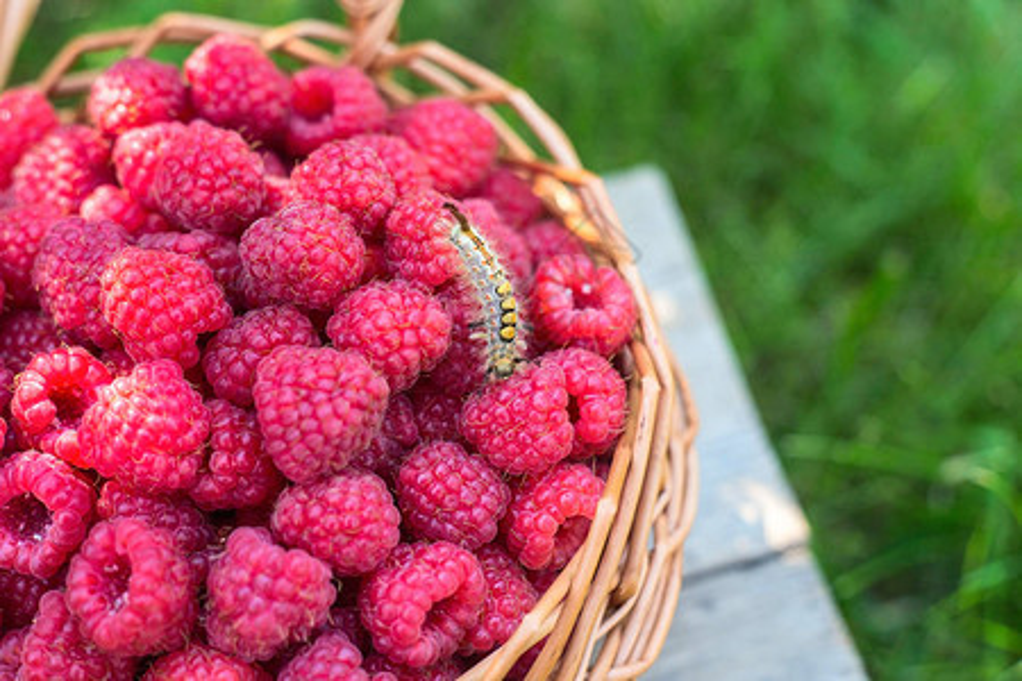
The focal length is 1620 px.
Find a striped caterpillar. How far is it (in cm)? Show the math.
Pixel: (489, 296)
Edges: (457, 207), (512, 373)
Size in pixels = √((512 − 457)² + (373 − 207)²) = 175 px
Physical size ≈ 2.7 cm
Depth = focal length × physical size ÷ size in pixels = 1620 × 2.7 ÷ 175 = 25.0 cm
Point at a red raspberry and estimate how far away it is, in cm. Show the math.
Pixel: (316, 409)
Edges: (289, 477), (341, 352)
Size in pixels = √((341 − 289)² + (477 − 352)²) = 135 px
Physical size ≈ 1.9 cm
Depth = focal length × physical size ÷ size in pixels = 1620 × 1.9 ÷ 135 = 22.8 cm
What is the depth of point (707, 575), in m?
0.31
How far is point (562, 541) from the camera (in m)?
0.25
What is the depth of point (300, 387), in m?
0.23
